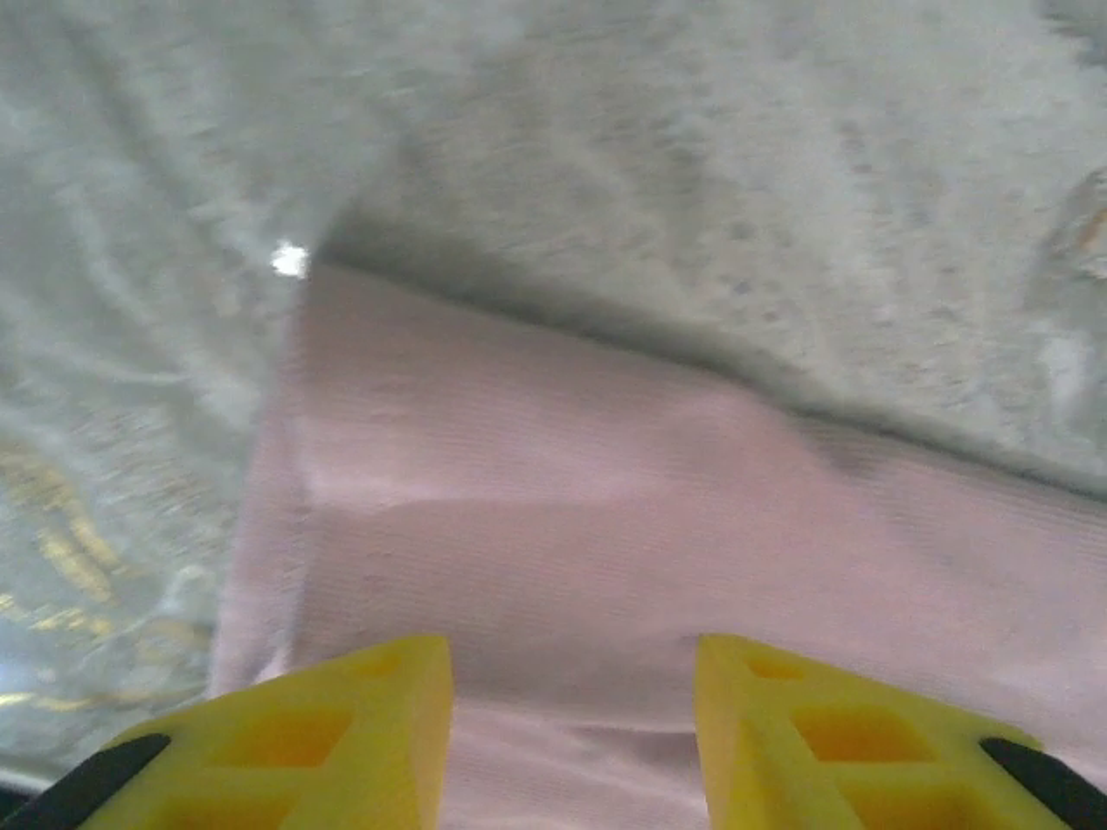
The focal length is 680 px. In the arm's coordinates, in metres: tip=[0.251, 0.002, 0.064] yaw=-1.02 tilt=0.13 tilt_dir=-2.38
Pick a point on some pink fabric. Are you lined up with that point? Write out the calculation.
Pink fabric: pixel (559, 502)
Where the gripper would land: (564, 463)
Gap right in the picture ~ -0.001 m
Gap up in the picture ~ -0.013 m
Picture right, in the arm's axes = (cos(yaw), sin(yaw)) = (cos(-1.02), sin(-1.02)) = (0.523, -0.852)
Picture up, in the arm's axes = (-sin(yaw), cos(yaw)) = (0.852, 0.523)
Move = gap right * picture right + gap up * picture up = -0.001 * (0.523, -0.852) + (-0.013) * (0.852, 0.523) = (-0.012, -0.006) m
Target = tip + move = (0.251, 0.002) + (-0.012, -0.006) = (0.239, -0.004) m
Distance to move = sqrt((-0.012)**2 + (-0.006)**2) = 0.013 m
Lined up (within 0.02 m)? 0.013 < 0.02, so yes
